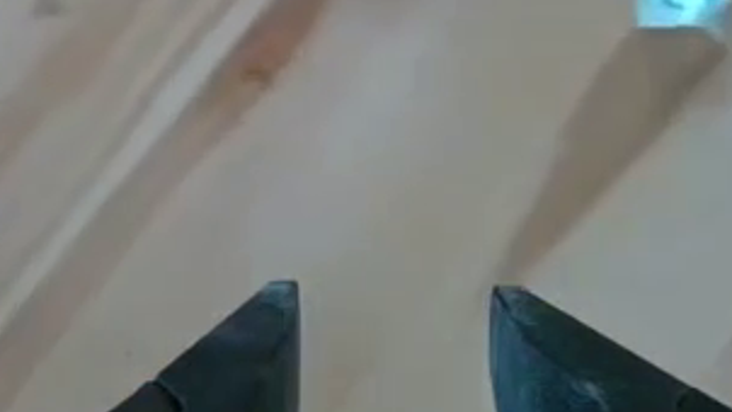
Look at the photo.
For this image, is the point at x=384, y=388 less than 600 millimetres away from the camera? Yes or no? -> yes
From the point at x=204, y=197, how far is the point at x=15, y=384, in millimetres? -> about 73 millimetres
Along the viewing direction, how far away is the point at x=141, y=372, in millimetres? -> about 219 millimetres
distance from camera to the point at x=653, y=112, in millimetres? -> about 252 millimetres
What's the camera's distance to the point at x=61, y=168, in millimetres? -> about 221 millimetres
Estimate the camera's range to the point at x=204, y=197. Give it in millimetres. -> about 227 millimetres
